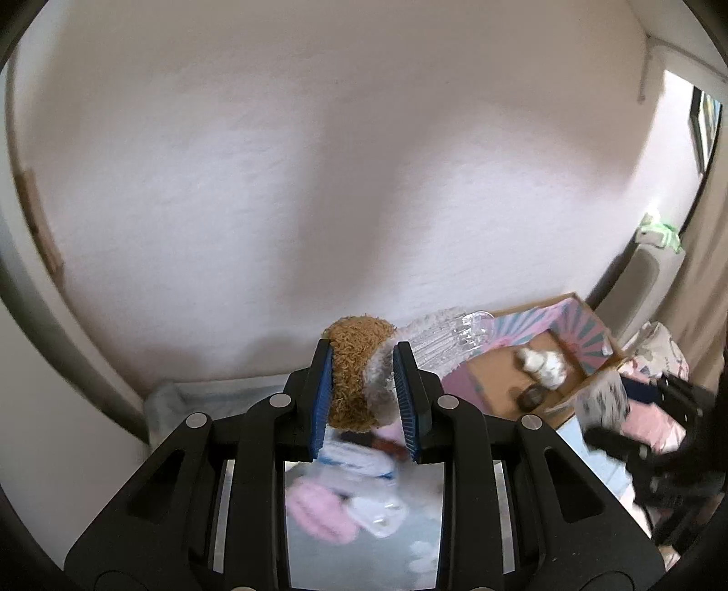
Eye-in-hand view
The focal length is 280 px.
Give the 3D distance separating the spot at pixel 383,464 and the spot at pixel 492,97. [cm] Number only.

39.4

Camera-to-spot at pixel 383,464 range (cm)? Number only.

29.3

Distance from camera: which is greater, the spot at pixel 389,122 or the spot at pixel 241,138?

spot at pixel 389,122

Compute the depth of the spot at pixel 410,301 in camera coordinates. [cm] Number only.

30.6

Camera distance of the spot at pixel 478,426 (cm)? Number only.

6.5

